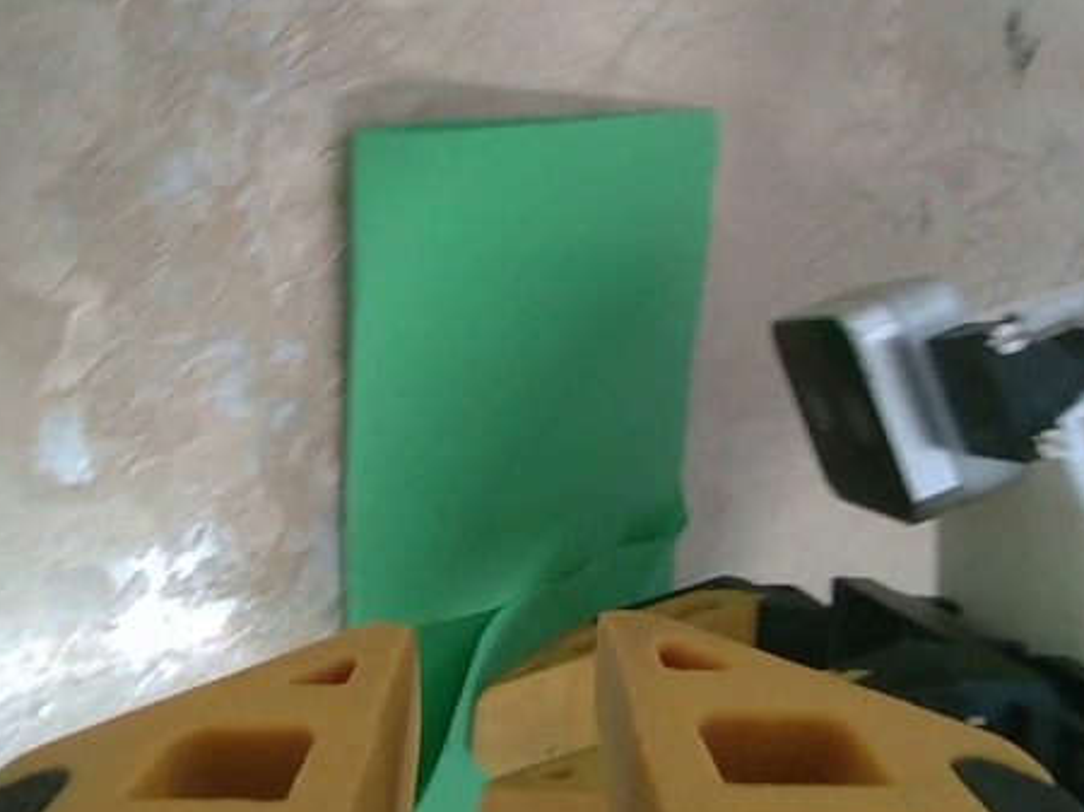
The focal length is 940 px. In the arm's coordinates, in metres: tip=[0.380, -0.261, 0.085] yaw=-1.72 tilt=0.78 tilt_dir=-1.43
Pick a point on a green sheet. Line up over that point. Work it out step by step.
Green sheet: pixel (526, 254)
Going straight down, the gripper lands at: (195, 463)
Error right in the picture ≈ 0.067 m
Error up in the picture ≈ 0.024 m
Picture right, in the arm's axes = (cos(yaw), sin(yaw)) = (cos(-1.72), sin(-1.72)) = (-0.149, -0.989)
Picture up, in the arm's axes = (-sin(yaw), cos(yaw)) = (0.989, -0.149)
Move = error right × picture right + error up × picture up = 0.067 × (-0.149, -0.989) + 0.024 × (0.989, -0.149) = (0.014, -0.070) m
New position = tip + move = (0.380, -0.261) + (0.014, -0.070) = (0.394, -0.331) m
Length of the move = √(0.014² + (-0.070)²) = 0.071 m
Lined up before moving (within 0.02 m)? 0.071 ≥ 0.02, so no
